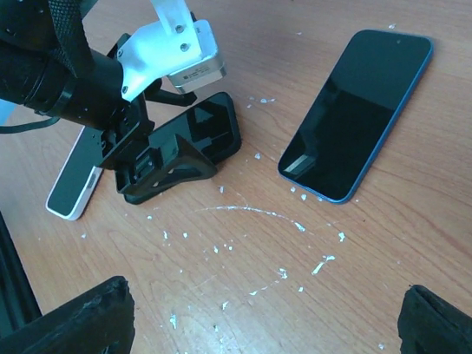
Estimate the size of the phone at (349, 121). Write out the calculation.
True span ≈ 14.7 cm
Endpoints: (309, 190), (400, 34)
Span in pixels = √((400 - 309)² + (190 - 34)²) = 181 px
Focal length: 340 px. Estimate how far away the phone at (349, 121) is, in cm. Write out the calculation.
Distance from the camera = focal length · true span / span in pixels = 340 · 14.7 / 181 = 27.6 cm
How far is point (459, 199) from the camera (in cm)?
21.8
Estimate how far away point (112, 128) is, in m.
0.262
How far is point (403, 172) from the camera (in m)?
0.242
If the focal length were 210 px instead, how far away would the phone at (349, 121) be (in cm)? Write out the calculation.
Distance from the camera = focal length · true span / span in pixels = 210 · 14.7 / 181 = 17.1 cm
